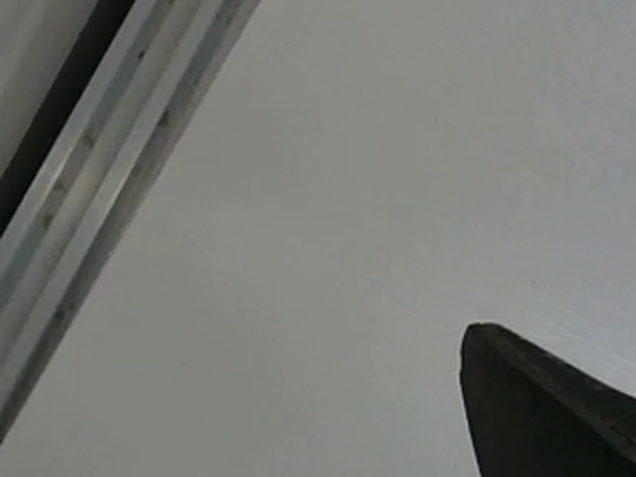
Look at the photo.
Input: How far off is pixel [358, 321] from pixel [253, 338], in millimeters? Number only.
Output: 48
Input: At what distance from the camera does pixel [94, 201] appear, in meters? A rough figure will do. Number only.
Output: 0.40
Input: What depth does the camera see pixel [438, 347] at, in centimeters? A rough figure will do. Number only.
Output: 39
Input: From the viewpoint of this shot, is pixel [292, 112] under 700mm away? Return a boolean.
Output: True
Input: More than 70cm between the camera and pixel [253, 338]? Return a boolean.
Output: False
